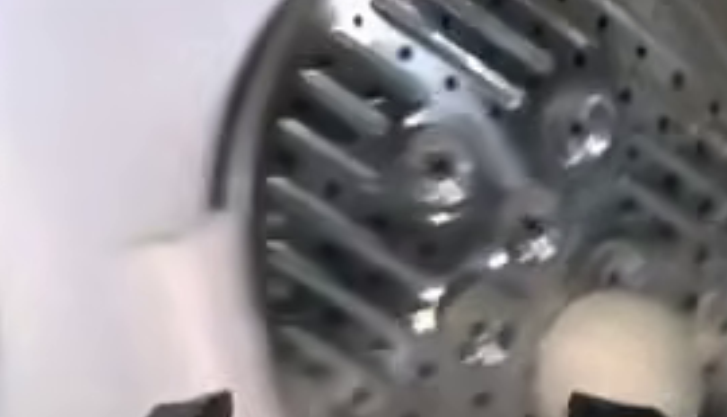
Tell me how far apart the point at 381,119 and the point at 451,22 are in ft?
0.181

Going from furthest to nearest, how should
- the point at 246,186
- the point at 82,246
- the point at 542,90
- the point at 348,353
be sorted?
the point at 82,246 → the point at 542,90 → the point at 348,353 → the point at 246,186

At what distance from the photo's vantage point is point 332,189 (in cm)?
37.0

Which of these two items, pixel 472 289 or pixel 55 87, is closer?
pixel 472 289

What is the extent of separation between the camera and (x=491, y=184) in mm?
395

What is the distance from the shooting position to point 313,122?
0.369 m

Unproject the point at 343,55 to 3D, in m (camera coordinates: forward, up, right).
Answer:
(0.374, 0.064, -0.008)

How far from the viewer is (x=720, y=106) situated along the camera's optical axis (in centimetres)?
43.6

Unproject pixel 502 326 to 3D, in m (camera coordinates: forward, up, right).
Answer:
(0.393, -0.052, 0.061)

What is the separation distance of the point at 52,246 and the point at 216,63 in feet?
0.446

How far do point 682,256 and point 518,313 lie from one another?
92mm

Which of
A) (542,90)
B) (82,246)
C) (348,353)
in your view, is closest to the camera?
(348,353)

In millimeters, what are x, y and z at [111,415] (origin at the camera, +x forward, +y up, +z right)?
(476, -111, -135)

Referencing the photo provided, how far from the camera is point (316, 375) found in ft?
1.197

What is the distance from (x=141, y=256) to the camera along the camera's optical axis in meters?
0.302

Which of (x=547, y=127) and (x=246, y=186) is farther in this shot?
(x=547, y=127)

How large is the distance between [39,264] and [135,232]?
0.053 metres

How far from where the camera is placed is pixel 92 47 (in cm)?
48.7

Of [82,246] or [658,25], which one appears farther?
[82,246]

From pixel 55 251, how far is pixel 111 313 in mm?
44

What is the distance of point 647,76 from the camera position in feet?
1.392

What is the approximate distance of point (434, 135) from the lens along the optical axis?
38.6cm

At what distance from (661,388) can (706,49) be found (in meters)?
0.173
